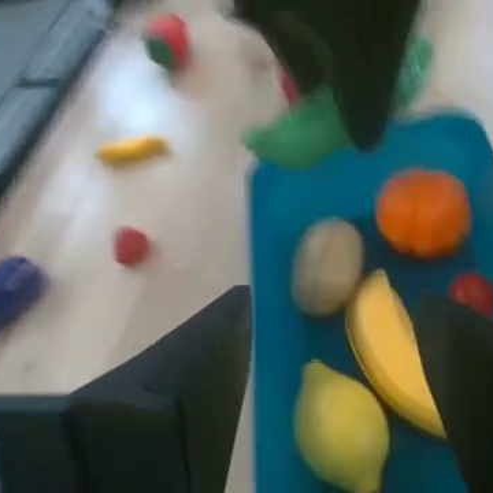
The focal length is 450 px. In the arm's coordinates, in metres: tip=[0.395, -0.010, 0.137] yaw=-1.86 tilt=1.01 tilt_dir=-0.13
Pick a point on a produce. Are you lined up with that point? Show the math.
Produce: at (341, 432)
Where the gripper would land if lowered vertically: (373, 433)
Offset right in the picture ~ -0.014 m
Offset up in the picture ~ 0.001 m
Picture right, in the arm's axes = (cos(yaw), sin(yaw)) = (cos(-1.86), sin(-1.86)) = (-0.285, -0.958)
Picture up, in the arm's axes = (-sin(yaw), cos(yaw)) = (0.958, -0.285)
Move = offset right * picture right + offset up * picture up = -0.014 * (-0.285, -0.958) + 0.001 * (0.958, -0.285) = (0.005, 0.013) m
Target = tip + move = (0.395, -0.010) + (0.005, 0.013) = (0.400, 0.003) m
Length of the move = sqrt(0.005**2 + 0.013**2) = 0.014 m
Lined up (within 0.02 m)? 0.014 < 0.02, so yes
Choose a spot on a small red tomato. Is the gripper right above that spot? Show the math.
Small red tomato: at (473, 289)
Where the gripper would land if lowered vertically: (373, 433)
Offset right in the picture ~ 0.059 m
Offset up in the picture ~ 0.072 m
Picture right, in the arm's axes = (cos(yaw), sin(yaw)) = (cos(-1.86), sin(-1.86)) = (-0.285, -0.958)
Picture up, in the arm's axes = (-sin(yaw), cos(yaw)) = (0.958, -0.285)
Move = offset right * picture right + offset up * picture up = 0.059 * (-0.285, -0.958) + 0.072 * (0.958, -0.285) = (0.052, -0.077) m
Target = tip + move = (0.395, -0.010) + (0.052, -0.077) = (0.447, -0.087) m
Length of the move = sqrt(0.052**2 + (-0.077)**2) = 0.093 m
Lined up (within 0.02 m)? 0.093 >= 0.02, so no
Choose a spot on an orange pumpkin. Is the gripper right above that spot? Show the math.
Orange pumpkin: at (423, 214)
Where the gripper would land if lowered vertically: (373, 433)
Offset right in the picture ~ 0.040 m
Offset up in the picture ~ 0.107 m
Picture right, in the arm's axes = (cos(yaw), sin(yaw)) = (cos(-1.86), sin(-1.86)) = (-0.285, -0.958)
Picture up, in the arm's axes = (-sin(yaw), cos(yaw)) = (0.958, -0.285)
Move = offset right * picture right + offset up * picture up = 0.040 * (-0.285, -0.958) + 0.107 * (0.958, -0.285) = (0.091, -0.069) m
Target = tip + move = (0.395, -0.010) + (0.091, -0.069) = (0.486, -0.079) m
Length of the move = sqrt(0.091**2 + (-0.069)**2) = 0.114 m
Lined up (within 0.02 m)? 0.114 >= 0.02, so no
